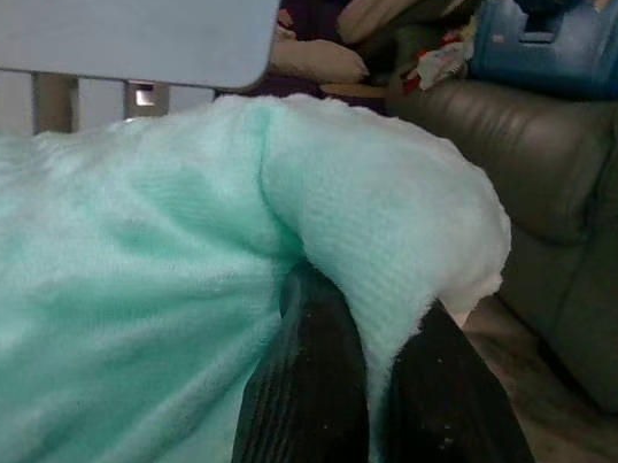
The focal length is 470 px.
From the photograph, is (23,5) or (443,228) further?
(23,5)

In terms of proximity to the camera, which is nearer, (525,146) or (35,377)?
(35,377)

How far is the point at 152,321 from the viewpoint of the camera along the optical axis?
9.9 centimetres

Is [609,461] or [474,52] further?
[474,52]

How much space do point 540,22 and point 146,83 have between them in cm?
82.5

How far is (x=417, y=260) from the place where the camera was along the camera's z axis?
6.7 centimetres

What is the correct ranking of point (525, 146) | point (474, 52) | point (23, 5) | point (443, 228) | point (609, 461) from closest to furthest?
point (443, 228)
point (23, 5)
point (609, 461)
point (525, 146)
point (474, 52)

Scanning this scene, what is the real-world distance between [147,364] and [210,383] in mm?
14

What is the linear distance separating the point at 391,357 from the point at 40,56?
54.1 cm

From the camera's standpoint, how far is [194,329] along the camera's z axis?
0.329 ft

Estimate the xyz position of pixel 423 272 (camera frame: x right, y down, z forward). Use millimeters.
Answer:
(16, 6, 67)

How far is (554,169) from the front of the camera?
775mm

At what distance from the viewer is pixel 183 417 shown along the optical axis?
9.5 cm

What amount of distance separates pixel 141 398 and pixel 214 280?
2.8 centimetres

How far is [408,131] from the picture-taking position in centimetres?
10.3

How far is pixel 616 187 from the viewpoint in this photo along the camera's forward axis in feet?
2.257

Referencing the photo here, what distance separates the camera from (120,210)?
0.343ft

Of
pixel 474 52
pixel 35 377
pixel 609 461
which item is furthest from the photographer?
pixel 474 52

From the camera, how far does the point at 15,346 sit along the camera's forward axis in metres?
0.094

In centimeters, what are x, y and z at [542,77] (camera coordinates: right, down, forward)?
(46.1, -30.4, 92.2)

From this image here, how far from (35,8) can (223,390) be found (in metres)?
0.520

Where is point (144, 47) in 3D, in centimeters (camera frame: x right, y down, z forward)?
(-17.0, -18.9, 48.5)
